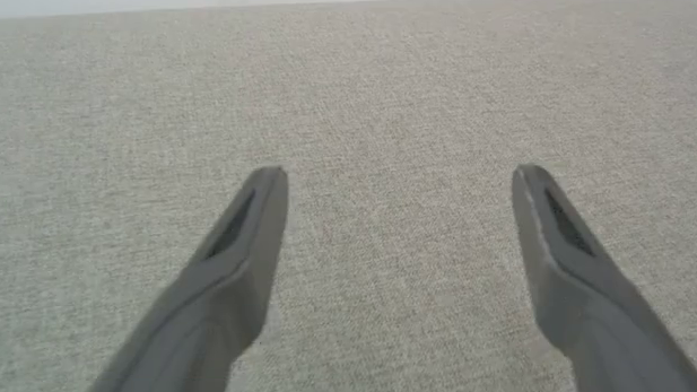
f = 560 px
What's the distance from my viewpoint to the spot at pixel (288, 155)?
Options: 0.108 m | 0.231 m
0.231 m

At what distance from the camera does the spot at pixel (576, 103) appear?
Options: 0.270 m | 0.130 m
0.270 m

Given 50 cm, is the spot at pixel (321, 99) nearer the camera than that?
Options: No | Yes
Yes

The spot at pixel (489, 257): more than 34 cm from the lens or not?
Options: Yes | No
No

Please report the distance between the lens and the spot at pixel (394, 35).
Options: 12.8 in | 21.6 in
12.8 in

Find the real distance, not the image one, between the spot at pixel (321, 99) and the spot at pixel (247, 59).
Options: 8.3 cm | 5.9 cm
5.9 cm

